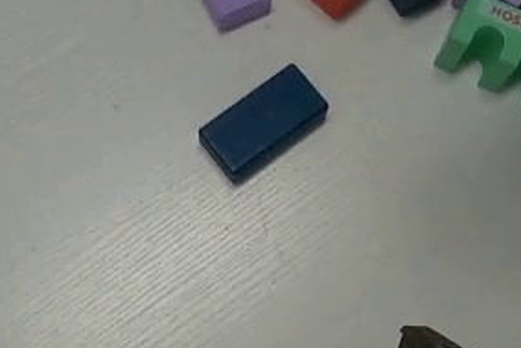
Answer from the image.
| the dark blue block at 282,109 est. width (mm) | 32 |
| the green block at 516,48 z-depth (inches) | 13.5 |
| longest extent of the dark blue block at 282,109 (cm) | 6.1 |
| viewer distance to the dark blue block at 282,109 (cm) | 35.4 |
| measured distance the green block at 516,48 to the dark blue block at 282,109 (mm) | 115 |
